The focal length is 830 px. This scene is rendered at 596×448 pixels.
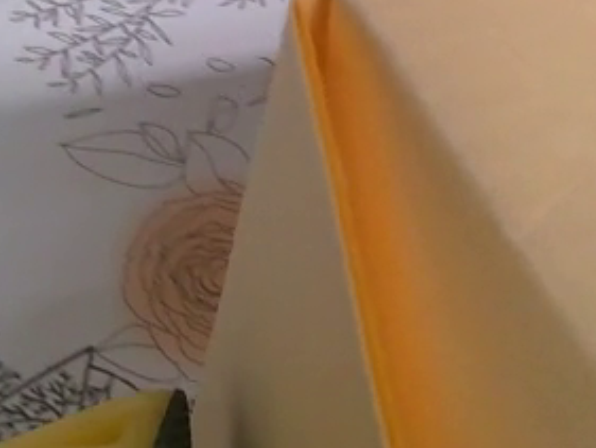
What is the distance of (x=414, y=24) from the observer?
0.079 metres

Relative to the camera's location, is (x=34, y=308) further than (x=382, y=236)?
Yes

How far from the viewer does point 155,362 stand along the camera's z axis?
15.4 cm

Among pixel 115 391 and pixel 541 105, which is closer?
pixel 541 105

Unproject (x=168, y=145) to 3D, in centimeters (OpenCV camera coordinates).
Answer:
(-2.8, -1.7, 17.8)

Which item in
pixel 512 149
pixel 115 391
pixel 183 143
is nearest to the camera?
pixel 512 149

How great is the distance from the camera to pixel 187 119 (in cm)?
18.2

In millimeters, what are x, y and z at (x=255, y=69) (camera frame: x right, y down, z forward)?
(-10, -37, 194)

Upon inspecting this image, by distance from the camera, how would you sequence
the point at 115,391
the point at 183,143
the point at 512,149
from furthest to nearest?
1. the point at 183,143
2. the point at 115,391
3. the point at 512,149

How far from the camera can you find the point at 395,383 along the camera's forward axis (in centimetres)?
7.2

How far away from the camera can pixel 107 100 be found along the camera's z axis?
181 mm

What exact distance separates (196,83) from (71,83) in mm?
28

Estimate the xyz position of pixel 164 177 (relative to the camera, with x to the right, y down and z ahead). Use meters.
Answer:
(-0.028, -0.010, 0.174)

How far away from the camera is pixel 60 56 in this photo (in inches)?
7.27

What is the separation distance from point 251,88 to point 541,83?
4.75 inches

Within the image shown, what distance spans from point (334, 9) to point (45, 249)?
0.098 metres

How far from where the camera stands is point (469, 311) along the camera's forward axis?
0.068 metres

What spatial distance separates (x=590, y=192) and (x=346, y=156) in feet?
0.073

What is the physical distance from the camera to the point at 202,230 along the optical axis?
16.9cm

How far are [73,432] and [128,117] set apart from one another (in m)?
0.108

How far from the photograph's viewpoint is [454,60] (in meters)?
0.076

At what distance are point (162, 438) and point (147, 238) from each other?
85mm

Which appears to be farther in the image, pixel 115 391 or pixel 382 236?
pixel 115 391
